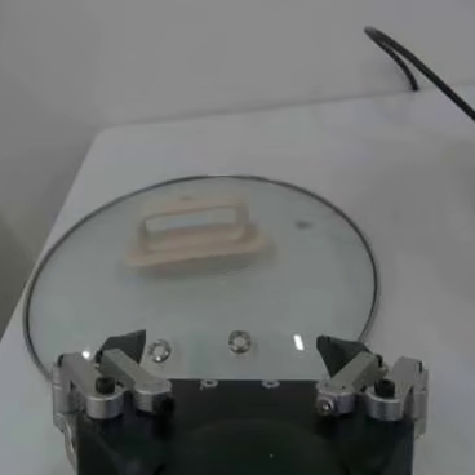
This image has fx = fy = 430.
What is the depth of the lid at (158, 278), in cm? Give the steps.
True size ≈ 28.0 cm
Opposite edges: (34, 278), (376, 278)
Size in the image = 376 − 34 = 342 px
Depth = focal length × true size ÷ size in the image = 430 × 28.0 ÷ 342 = 35.2 cm
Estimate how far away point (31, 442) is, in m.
0.256
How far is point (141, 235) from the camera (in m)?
0.326
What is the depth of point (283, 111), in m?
0.587
